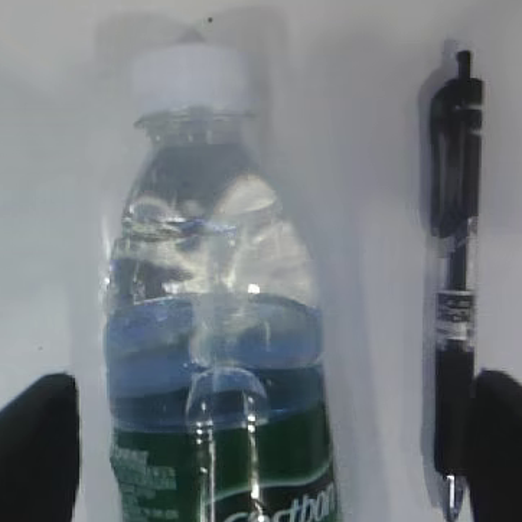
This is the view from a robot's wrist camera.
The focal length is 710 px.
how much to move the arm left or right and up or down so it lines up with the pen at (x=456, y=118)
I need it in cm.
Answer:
5.8 cm to the right / 2.8 cm up
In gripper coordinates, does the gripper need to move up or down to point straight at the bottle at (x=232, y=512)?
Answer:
down
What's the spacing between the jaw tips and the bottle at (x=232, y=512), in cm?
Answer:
5.7 cm
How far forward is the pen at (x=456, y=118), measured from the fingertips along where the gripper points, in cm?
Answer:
11.7 cm
